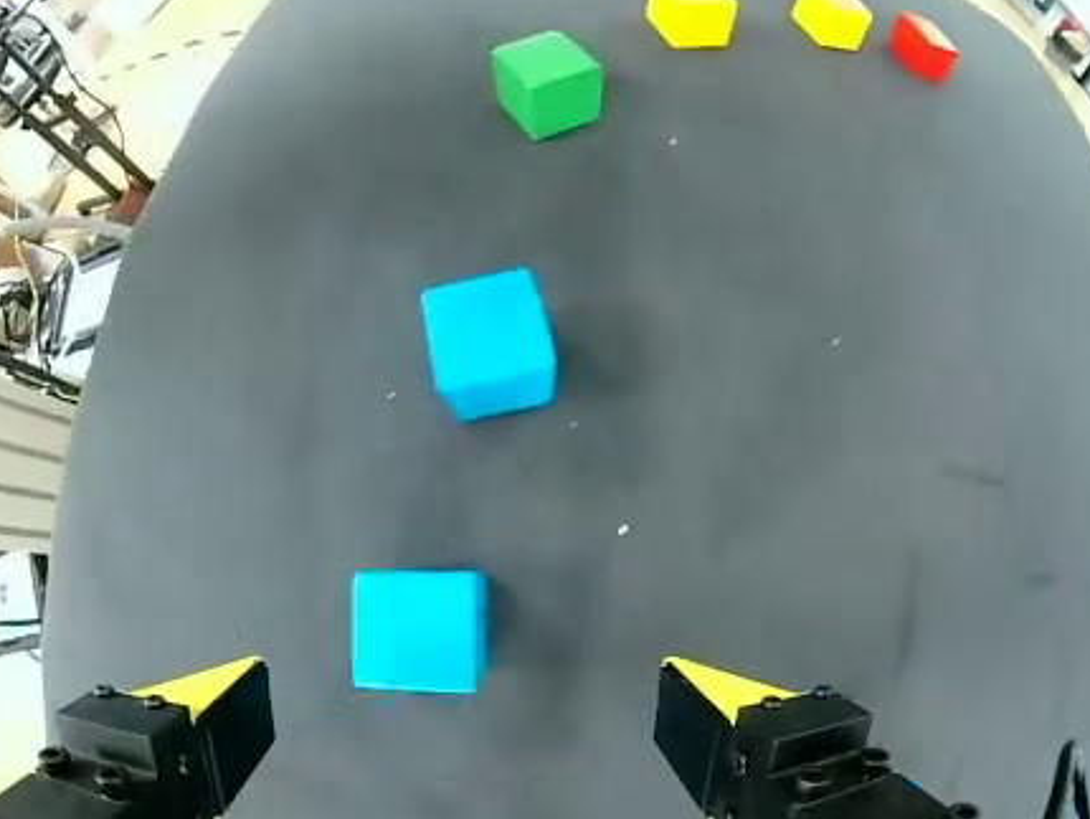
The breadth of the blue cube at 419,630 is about 33 mm.
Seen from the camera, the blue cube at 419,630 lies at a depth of 122 mm.
